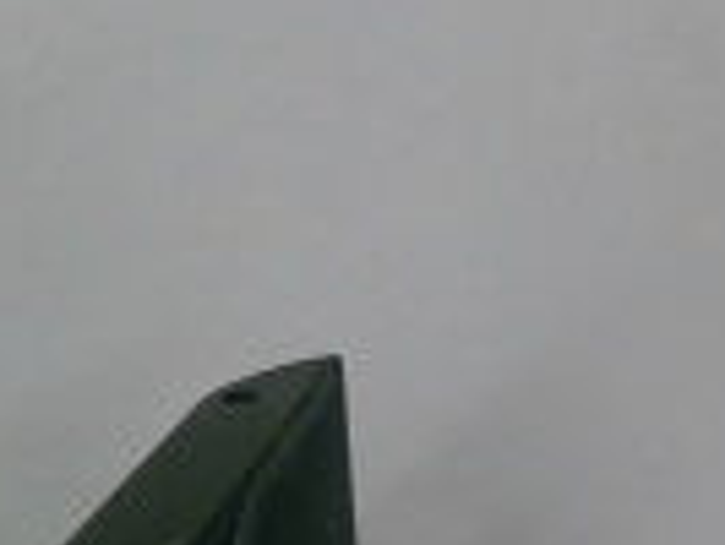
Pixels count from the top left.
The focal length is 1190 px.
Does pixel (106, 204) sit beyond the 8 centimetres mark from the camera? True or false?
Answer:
true
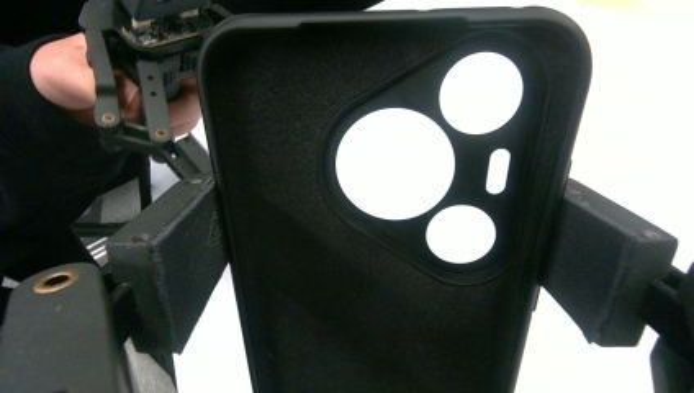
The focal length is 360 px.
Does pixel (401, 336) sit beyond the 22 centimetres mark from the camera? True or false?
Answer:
false
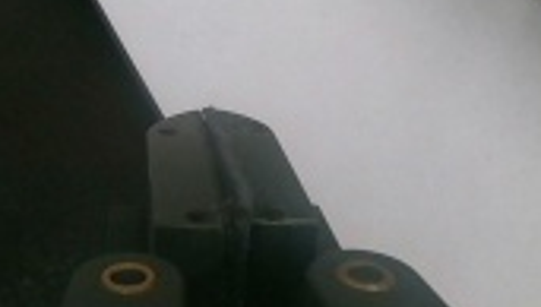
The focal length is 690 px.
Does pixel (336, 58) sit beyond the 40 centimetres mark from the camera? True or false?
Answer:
false
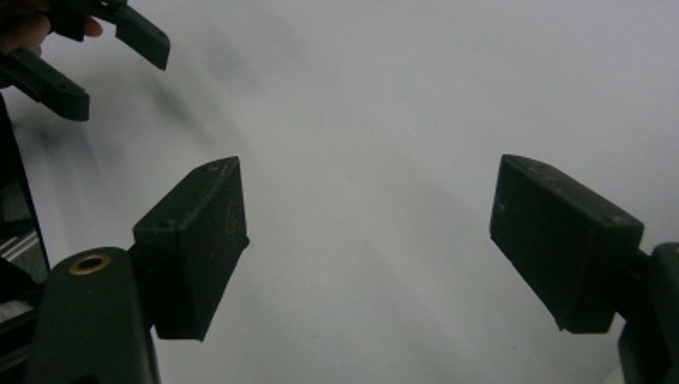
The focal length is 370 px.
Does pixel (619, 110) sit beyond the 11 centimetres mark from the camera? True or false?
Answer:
true
